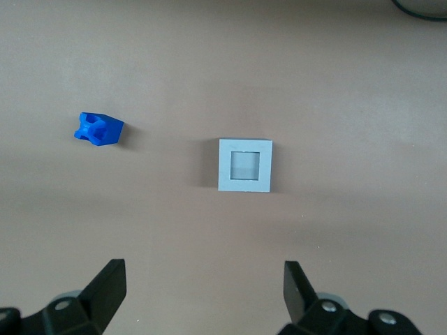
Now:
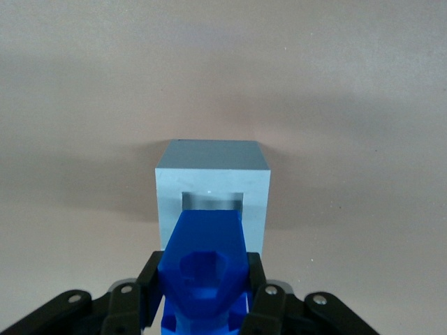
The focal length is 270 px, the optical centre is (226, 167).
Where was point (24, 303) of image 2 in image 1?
[122, 244]
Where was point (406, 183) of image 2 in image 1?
[353, 163]
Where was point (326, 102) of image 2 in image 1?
[301, 117]
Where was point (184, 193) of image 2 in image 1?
[231, 151]
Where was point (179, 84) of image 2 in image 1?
[226, 109]
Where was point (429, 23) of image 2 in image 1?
[346, 79]
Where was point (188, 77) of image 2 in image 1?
[231, 105]
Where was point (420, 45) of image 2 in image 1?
[345, 89]
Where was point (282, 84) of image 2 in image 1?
[277, 108]
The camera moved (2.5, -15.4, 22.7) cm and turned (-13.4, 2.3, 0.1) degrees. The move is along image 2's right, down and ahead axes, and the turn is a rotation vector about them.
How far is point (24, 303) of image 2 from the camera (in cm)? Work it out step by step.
Same point in image 1: (122, 244)
Lens distortion: small
With the camera's turn undone = (122, 244) rotated by (13.4, -2.3, -0.1) degrees = (114, 180)
Shift in y = 180 − 303 = -123 px
Pixels from centre = 180 − 167 = 13 px
Depth = (focal length × move down − pixels from centre × move ahead) / shift = (270 × (-15.4) − 13 × 22.7) / (-123) = (-4158 − 295.1) / (-123) = -4453.1 / (-123) = 36.2 cm
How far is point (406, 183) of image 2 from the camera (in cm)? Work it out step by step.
Same point in image 1: (353, 163)
Lens distortion: small
With the camera's turn undone = (353, 163) rotated by (13.4, -2.3, -0.1) degrees = (344, 99)
Shift in y = 99 − 183 = -84 px
Pixels from centre = 99 − 167 = -68 px
Depth = (focal length × move down − pixels from centre × move ahead) / shift = (270 × (-15.4) − (-68) × 22.7) / (-84) = (-4158 − (-1543.6)) / (-84) = -2614.4 / (-84) = 31.1 cm
